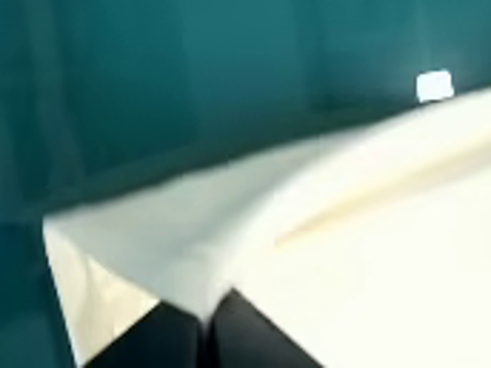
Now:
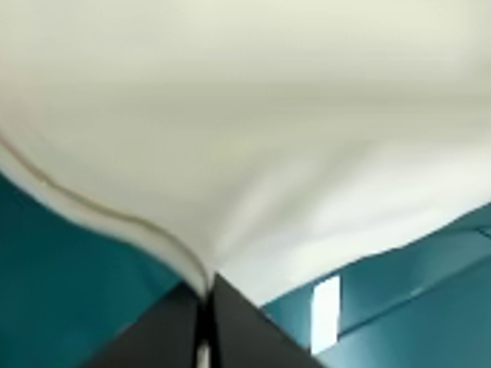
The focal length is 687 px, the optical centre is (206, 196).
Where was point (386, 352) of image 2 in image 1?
out of view
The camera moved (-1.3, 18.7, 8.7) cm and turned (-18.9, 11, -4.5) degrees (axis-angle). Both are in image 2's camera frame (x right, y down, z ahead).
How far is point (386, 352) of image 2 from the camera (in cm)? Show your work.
Match in image 1: out of view, so can't triangulate
Estimated depth ≈ 45.1 cm
